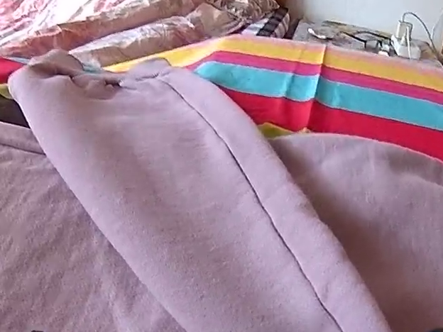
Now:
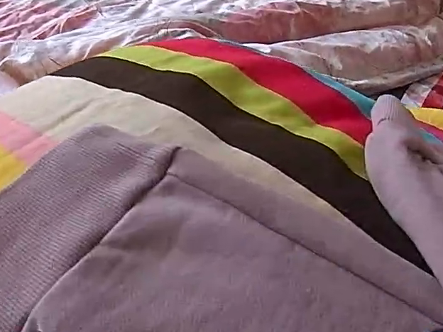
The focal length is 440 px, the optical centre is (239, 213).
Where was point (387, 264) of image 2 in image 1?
[3, 130]
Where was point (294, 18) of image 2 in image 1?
[56, 38]
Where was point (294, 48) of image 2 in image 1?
hidden
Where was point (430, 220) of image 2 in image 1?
[33, 97]
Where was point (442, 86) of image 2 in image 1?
hidden
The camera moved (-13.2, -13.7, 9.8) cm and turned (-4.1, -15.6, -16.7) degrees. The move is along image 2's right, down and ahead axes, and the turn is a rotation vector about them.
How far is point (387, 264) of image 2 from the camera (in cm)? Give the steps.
Same point in image 1: (3, 130)
Lens distortion: too large to triangulate
Estimated depth ≈ 20.0 cm
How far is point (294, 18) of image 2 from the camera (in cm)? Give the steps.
Same point in image 1: (56, 38)
Lens distortion: too large to triangulate
Estimated depth ≈ 76.0 cm
